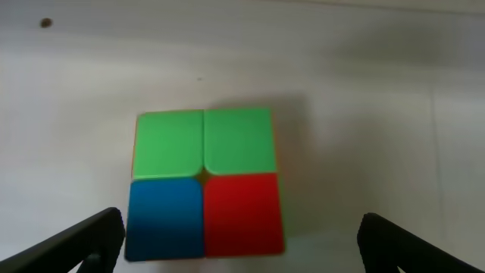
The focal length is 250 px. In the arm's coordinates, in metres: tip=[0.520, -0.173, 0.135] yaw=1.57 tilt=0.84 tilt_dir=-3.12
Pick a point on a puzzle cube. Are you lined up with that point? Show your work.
Puzzle cube: at (205, 186)
Where the gripper would land if lowered straight down: (242, 215)
Error right in the image ≈ -0.017 m
Error up in the image ≈ 0.012 m
Image right, in the arm's axes = (cos(yaw), sin(yaw)) = (cos(1.57), sin(1.57)) = (0.001, 1.000)
Image up, in the arm's axes = (-sin(yaw), cos(yaw)) = (-1.000, 0.001)
Move = error right × image right + error up × image up = -0.017 × (0.001, 1.000) + 0.012 × (-1.000, 0.001) = (-0.012, -0.017) m
New position = tip + move = (0.520, -0.173) + (-0.012, -0.017) = (0.508, -0.190) m
Length of the move = √((-0.012)² + (-0.017)²) = 0.021 m
Lined up (within 0.02 m)? 0.021 ≥ 0.02, so no
